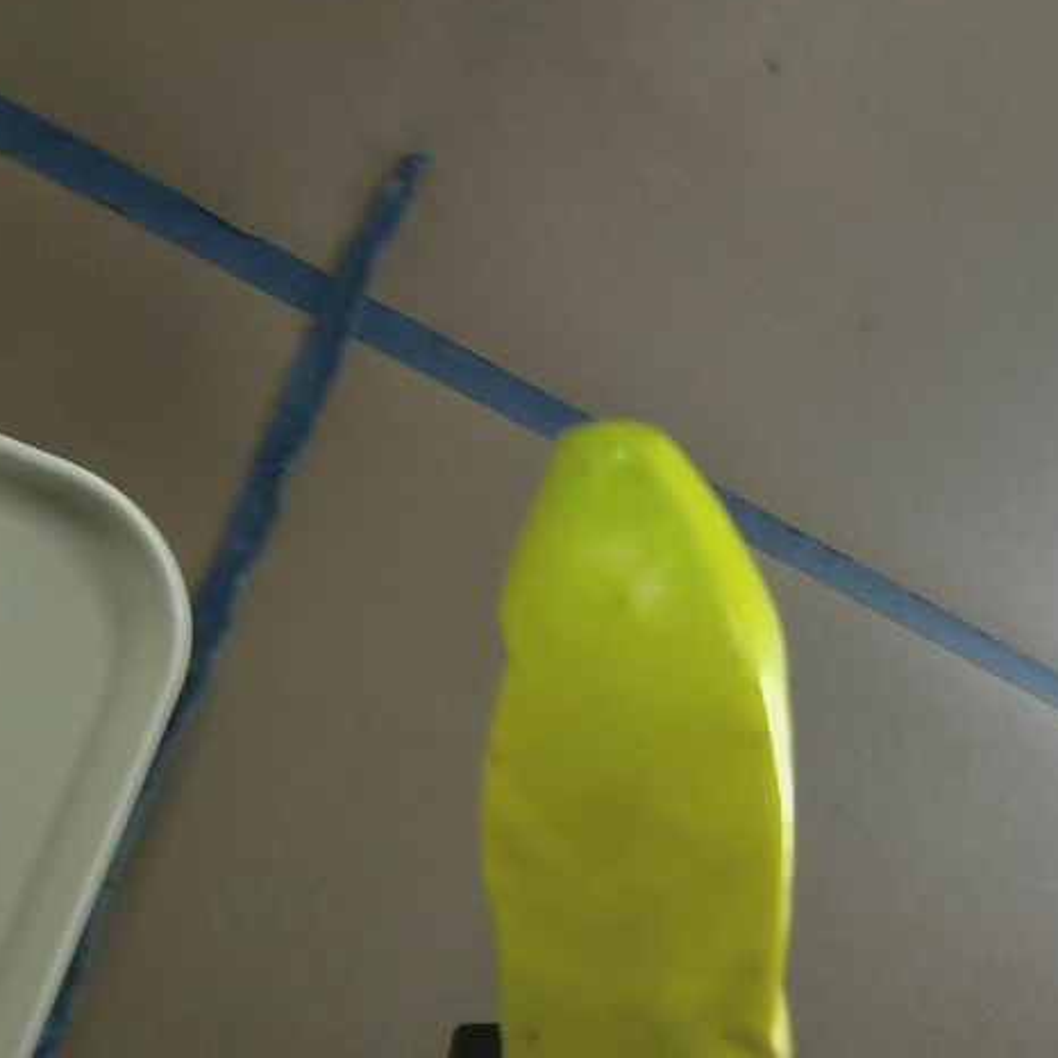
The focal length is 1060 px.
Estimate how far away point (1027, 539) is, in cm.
34.9
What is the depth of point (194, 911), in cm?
23.4
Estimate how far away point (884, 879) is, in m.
0.332
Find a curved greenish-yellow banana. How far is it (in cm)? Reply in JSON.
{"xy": [639, 763], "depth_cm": 10.3}
